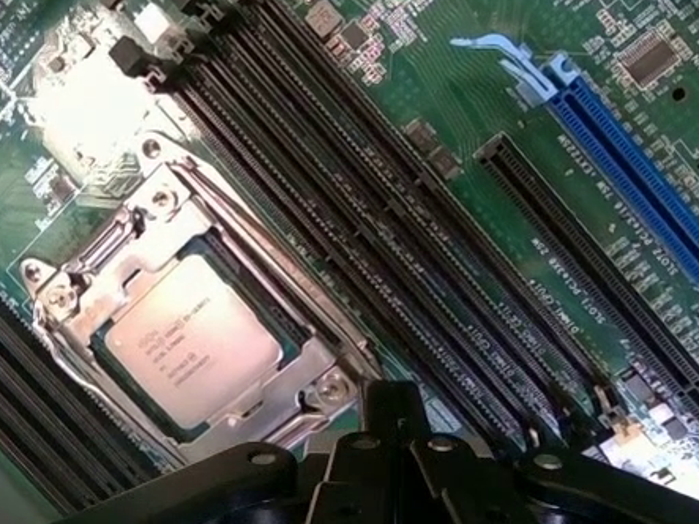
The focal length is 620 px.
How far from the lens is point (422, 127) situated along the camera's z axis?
0.501 feet

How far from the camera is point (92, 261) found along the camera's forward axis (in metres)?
0.175

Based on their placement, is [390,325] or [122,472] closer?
[390,325]

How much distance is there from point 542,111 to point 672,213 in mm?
38

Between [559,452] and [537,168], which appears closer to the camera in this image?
[559,452]

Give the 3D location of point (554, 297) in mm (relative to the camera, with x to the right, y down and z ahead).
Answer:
(52, 9, 160)

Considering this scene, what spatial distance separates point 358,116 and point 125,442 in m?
0.126

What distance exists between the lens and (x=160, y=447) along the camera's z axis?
0.190 metres

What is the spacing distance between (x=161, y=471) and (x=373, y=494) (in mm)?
128

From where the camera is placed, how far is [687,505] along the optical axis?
3.61 inches

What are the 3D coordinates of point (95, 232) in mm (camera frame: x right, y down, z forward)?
(-72, -8, 175)

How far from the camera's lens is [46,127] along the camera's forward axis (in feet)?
0.562

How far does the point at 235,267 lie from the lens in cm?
16.7

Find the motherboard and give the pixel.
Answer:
(463, 32)

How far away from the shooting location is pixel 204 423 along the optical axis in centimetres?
18.1

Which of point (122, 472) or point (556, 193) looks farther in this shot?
point (122, 472)

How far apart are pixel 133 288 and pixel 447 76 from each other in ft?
0.334

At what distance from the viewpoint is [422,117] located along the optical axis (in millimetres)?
153
